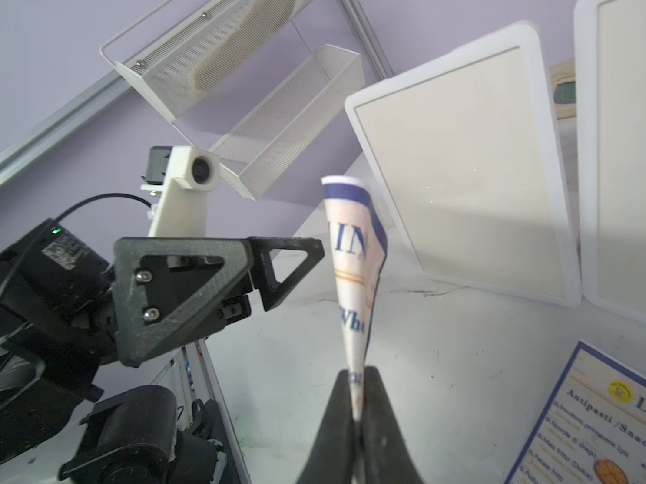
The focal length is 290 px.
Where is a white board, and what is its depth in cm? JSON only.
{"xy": [454, 124], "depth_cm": 22.6}
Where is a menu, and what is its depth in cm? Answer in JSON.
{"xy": [616, 432], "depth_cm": 19.4}
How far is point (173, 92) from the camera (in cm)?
42.1
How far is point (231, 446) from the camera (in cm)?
36.9
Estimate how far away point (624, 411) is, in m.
0.198
